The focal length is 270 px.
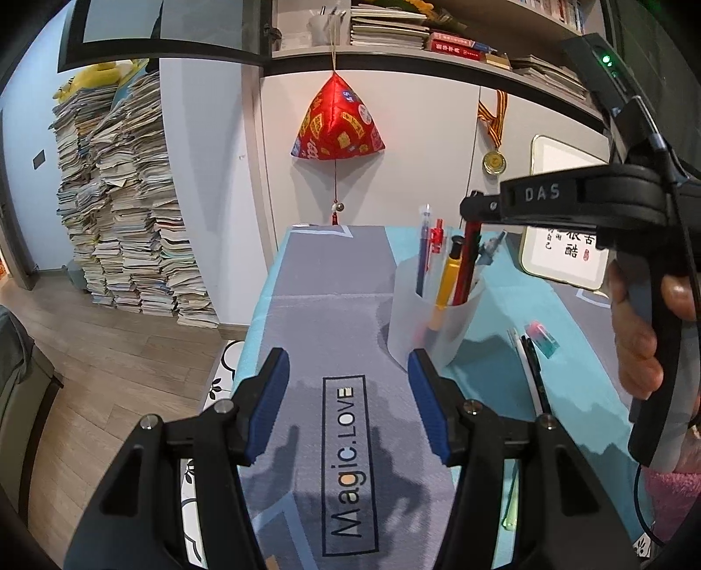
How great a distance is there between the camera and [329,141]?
439 mm

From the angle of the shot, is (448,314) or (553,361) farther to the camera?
(553,361)

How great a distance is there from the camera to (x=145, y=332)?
915mm

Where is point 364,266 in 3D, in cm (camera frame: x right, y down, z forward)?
(1.7, -2.8, 38.6)

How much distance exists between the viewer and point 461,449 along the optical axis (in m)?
0.061

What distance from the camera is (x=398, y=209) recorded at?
0.684 metres

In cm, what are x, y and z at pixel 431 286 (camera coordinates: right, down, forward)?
(7.2, 0.0, 23.7)

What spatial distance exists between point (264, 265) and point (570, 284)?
73.1cm

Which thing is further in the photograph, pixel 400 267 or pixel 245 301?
pixel 245 301

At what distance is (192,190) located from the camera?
0.575 metres

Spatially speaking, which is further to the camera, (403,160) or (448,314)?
(403,160)

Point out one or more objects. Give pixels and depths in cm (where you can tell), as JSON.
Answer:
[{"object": "green pen", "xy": [513, 496]}, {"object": "frosted plastic cup", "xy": [434, 316], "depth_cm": 19.2}, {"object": "red utility knife", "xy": [468, 259], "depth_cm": 18.7}]

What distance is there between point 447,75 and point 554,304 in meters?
0.555

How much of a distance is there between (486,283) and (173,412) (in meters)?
0.941

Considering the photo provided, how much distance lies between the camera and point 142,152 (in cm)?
55.7

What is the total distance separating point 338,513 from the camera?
0.468 ft

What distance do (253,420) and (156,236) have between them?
1.002m

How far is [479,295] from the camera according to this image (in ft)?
0.640
